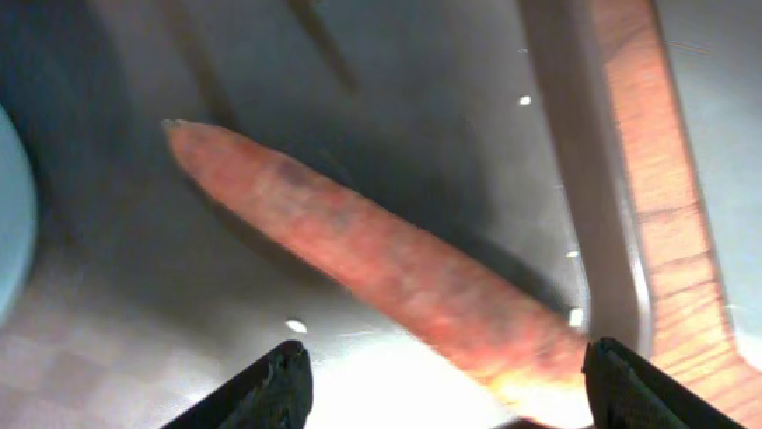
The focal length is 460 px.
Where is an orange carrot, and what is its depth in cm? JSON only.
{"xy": [486, 327], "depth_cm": 12.4}
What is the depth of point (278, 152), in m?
0.124
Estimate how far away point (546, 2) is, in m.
0.135
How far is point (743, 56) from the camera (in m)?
0.128
